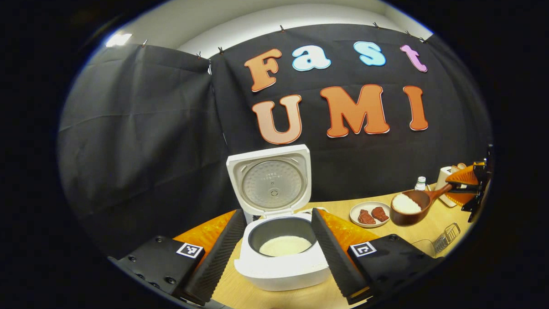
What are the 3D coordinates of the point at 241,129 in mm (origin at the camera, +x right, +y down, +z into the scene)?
(-232, -195, 988)

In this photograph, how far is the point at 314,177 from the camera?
0.81 m

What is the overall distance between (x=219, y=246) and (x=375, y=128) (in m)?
0.79

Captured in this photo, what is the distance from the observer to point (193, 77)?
787 mm

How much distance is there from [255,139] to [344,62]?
2.625 feet

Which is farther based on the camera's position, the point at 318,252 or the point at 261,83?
the point at 261,83

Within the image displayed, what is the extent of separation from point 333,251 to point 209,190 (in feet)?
2.87

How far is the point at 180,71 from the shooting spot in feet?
2.19

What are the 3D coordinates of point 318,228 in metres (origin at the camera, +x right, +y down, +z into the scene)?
(0.040, 0.076, 0.112)

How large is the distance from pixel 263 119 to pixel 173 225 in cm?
86.9

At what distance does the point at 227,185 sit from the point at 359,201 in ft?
2.78

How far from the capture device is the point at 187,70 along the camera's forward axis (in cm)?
72.6

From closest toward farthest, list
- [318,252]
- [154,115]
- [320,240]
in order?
[320,240] < [318,252] < [154,115]

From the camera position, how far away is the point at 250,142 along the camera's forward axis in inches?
39.04

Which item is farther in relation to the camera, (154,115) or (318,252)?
(154,115)

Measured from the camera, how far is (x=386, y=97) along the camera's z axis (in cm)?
53.7

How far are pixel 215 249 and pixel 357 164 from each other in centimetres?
77.6

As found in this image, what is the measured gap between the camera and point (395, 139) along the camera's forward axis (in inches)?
21.99

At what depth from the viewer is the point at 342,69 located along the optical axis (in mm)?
608

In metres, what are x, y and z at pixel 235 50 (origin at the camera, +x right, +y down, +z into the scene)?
(-0.316, -0.934, 0.844)

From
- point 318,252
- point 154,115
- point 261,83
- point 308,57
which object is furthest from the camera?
point 261,83

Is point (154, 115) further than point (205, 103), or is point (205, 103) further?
point (205, 103)

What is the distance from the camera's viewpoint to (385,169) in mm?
608
